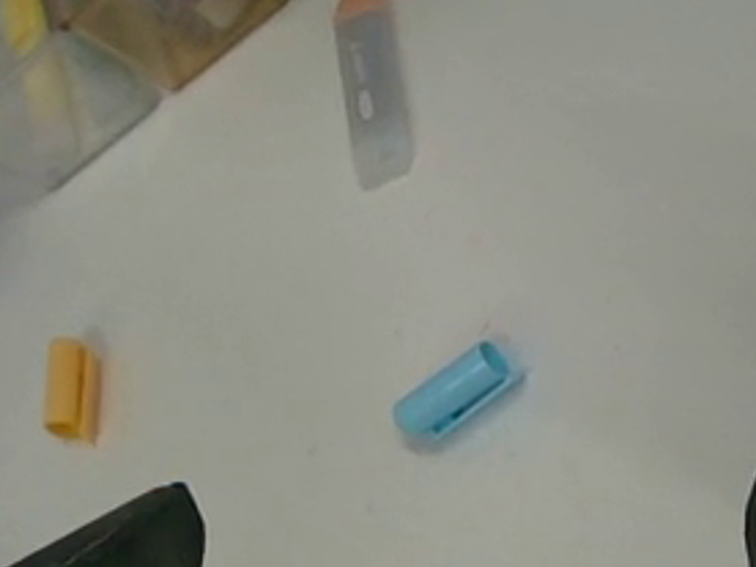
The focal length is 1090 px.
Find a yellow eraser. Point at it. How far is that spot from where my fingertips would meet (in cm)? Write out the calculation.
Where the fingertips would meet: pixel (471, 504), depth ≈ 14.9 cm
Yellow eraser: pixel (75, 371), depth ≈ 45.6 cm
Forward = object depth − fingertip depth = 45.6 − 14.9 = 30.7 cm
Right of the fingertips ≈ -17.8 cm
Down from the fingertips ≈ -1.6 cm
Straight-line distance = √(forward² + right² + down²) = √(30.7² + (-17.8)² + (-1.6)²) = 35.5 cm
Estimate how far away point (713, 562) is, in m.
0.321
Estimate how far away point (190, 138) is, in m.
0.484
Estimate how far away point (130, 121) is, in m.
0.500
